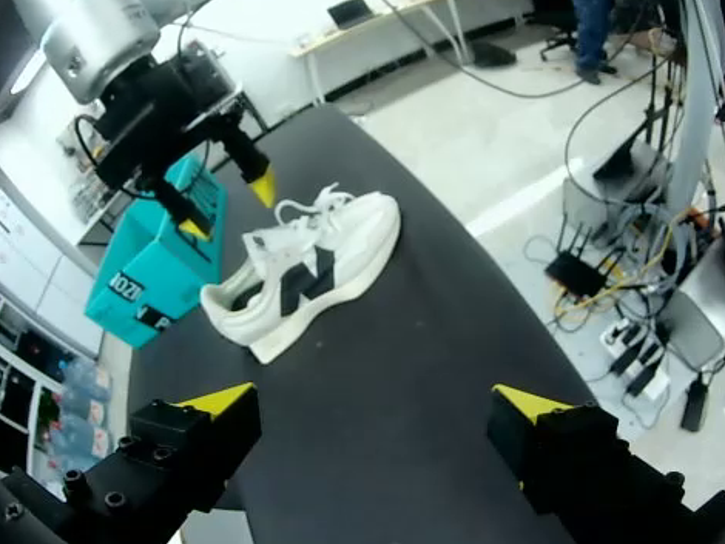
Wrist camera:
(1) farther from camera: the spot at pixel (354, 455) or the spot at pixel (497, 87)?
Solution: the spot at pixel (497, 87)
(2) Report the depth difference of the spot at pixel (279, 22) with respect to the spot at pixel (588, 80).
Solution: about 0.57 meters
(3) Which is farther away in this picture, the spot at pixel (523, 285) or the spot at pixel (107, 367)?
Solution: the spot at pixel (107, 367)
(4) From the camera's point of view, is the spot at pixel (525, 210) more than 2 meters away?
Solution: nope
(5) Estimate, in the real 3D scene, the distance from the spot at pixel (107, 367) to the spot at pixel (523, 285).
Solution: about 3.10 meters
